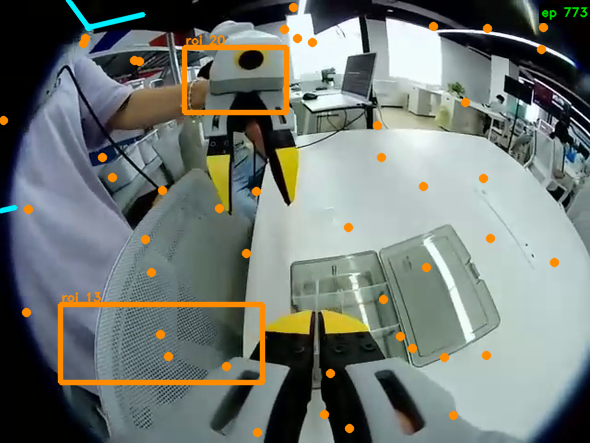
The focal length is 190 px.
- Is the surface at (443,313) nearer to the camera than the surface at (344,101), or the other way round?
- the surface at (443,313)
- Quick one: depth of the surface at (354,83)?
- 73.7 cm
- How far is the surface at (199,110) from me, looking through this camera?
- 21.0 cm
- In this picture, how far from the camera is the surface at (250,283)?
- 28.6 cm
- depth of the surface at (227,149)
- 14.0 cm
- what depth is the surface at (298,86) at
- 269.3 cm
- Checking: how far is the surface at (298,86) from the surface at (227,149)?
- 343.3 cm
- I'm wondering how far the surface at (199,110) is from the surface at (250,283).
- 27.7 cm
